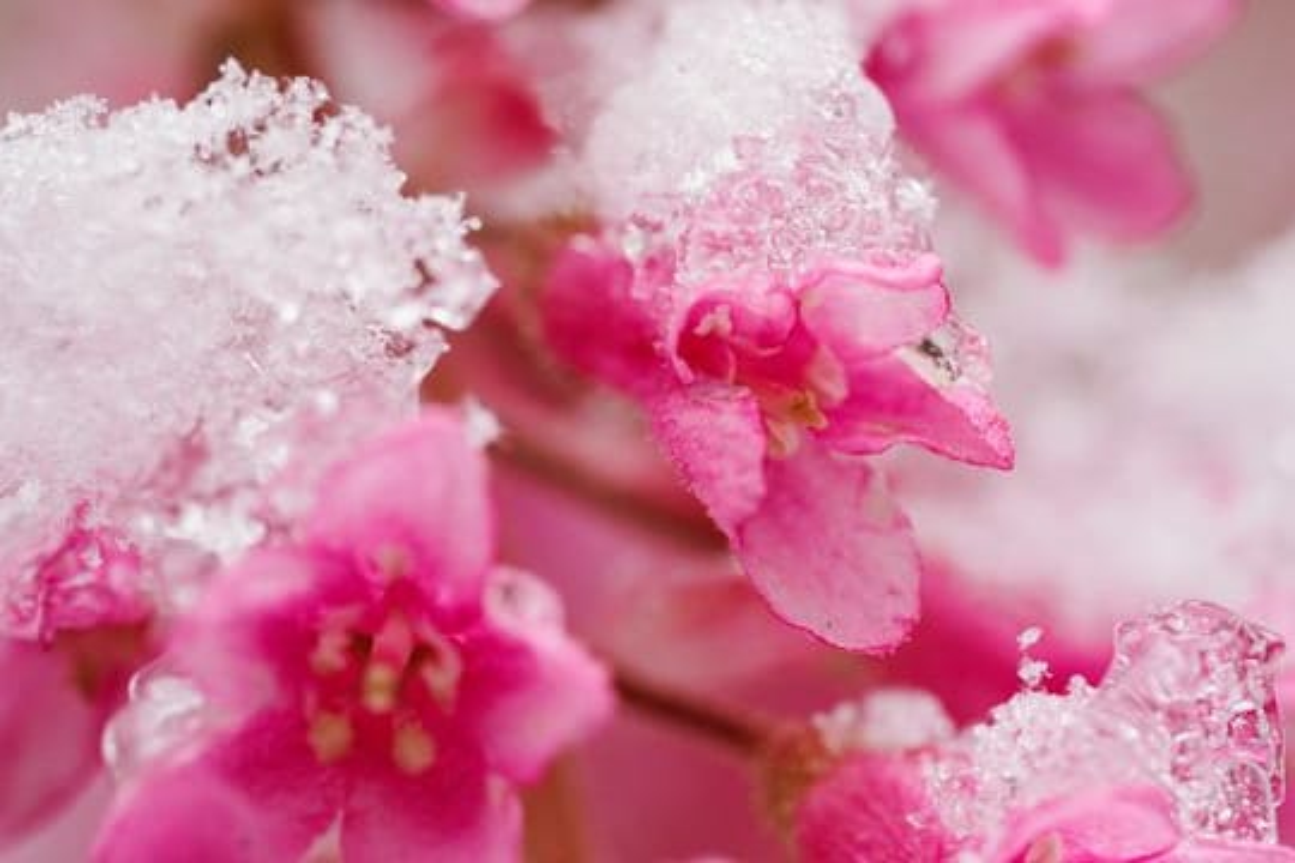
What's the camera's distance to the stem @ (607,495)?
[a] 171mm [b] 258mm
[a]

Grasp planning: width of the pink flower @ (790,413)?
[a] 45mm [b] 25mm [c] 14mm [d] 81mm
[c]

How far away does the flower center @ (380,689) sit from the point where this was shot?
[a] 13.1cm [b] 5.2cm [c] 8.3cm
[a]

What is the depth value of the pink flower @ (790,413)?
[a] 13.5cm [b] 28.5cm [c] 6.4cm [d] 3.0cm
[a]

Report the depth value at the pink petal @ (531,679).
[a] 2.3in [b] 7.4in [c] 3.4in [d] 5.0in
[d]

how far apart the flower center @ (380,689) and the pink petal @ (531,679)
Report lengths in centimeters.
0.6cm

